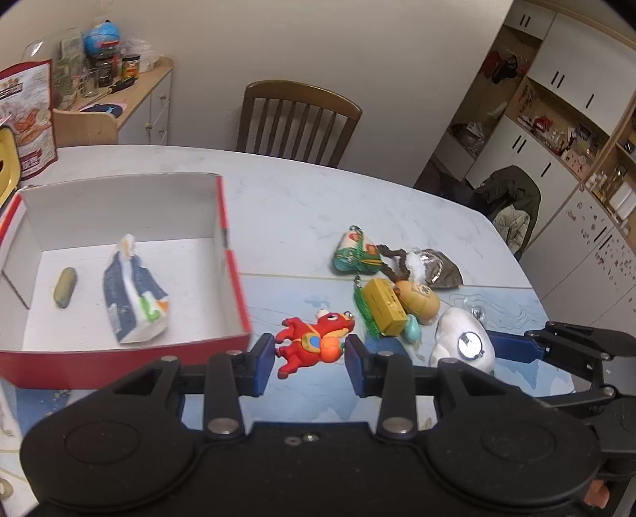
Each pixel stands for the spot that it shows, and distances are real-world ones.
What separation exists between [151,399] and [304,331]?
0.330 ft

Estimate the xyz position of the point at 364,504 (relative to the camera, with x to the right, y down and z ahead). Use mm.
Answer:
(9, 39, 38)

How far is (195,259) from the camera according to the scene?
37.1 cm

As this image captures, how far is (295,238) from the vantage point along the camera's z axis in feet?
1.489

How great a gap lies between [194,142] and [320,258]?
1.003 m

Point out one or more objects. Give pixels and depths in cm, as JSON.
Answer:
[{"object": "tan oval toy", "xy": [417, 300], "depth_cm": 39.4}, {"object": "yellow block", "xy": [384, 306], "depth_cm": 37.9}, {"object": "red dragon toy", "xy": [313, 340], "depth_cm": 15.2}, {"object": "blue-and-white packet", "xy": [132, 290], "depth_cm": 25.5}, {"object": "red box", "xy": [234, 278], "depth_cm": 25.0}, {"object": "dark foil bag", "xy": [439, 270], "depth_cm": 45.3}]

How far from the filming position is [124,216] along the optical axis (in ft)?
1.039

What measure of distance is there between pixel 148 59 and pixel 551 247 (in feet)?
8.373

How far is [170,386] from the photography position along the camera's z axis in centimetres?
7.6

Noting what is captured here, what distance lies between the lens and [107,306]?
27.2cm

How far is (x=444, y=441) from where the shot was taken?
0.050 m

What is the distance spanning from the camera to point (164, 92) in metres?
0.805

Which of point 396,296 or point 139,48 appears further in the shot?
point 139,48

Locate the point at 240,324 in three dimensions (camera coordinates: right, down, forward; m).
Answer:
(-0.059, 0.043, 0.233)

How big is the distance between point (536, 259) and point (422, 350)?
6.844 feet

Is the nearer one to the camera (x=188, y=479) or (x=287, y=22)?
(x=188, y=479)

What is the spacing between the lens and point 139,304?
25.0 cm

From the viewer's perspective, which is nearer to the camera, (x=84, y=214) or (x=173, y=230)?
(x=84, y=214)
